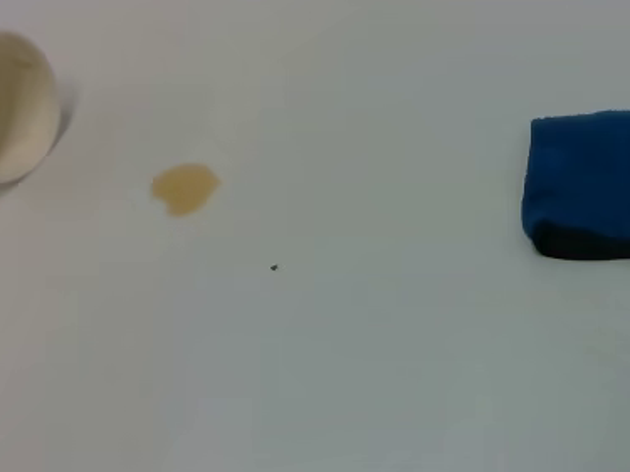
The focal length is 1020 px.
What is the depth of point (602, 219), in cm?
60.7
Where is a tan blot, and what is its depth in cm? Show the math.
Pixel: (185, 188)
Edges: (164, 204), (207, 166)
Size in pixels = √((207 − 164)² + (204 − 166)²) = 57 px
Real size ≈ 3.7 cm
Distance = focal length × real size / size in pixels = 1020 × 3.7 / 57 = 66.2 cm
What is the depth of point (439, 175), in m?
0.64
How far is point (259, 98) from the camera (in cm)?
68.0
